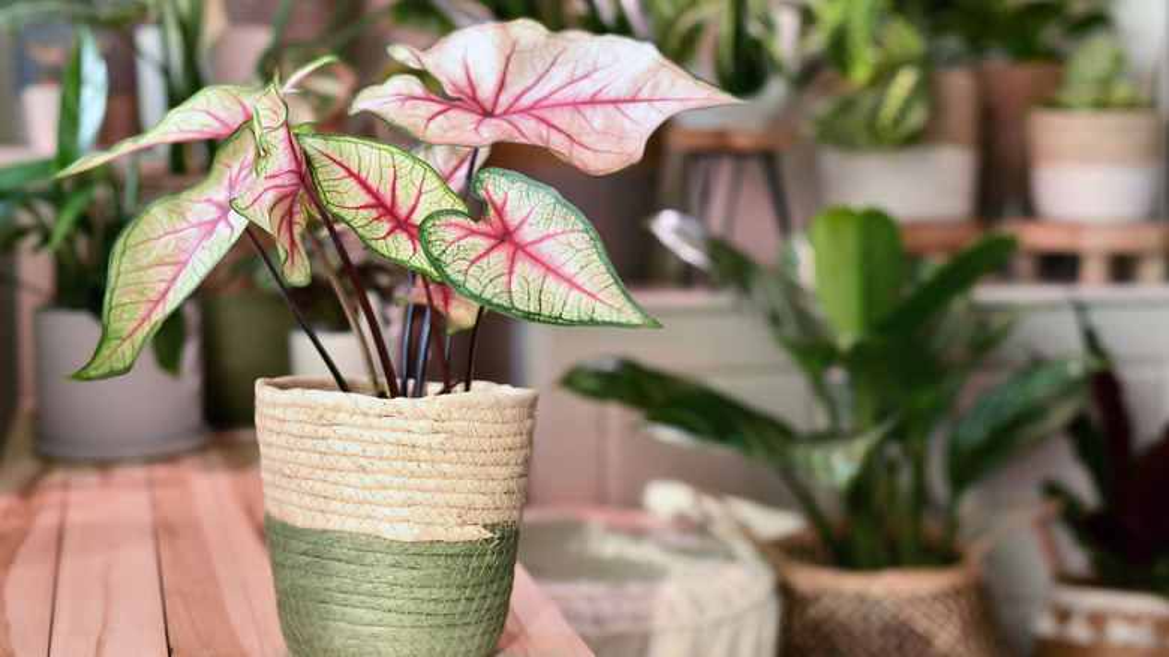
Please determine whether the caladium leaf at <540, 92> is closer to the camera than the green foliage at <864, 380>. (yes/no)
yes
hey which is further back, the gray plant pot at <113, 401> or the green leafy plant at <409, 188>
the gray plant pot
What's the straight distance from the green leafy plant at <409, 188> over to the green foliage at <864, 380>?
about 0.80 meters
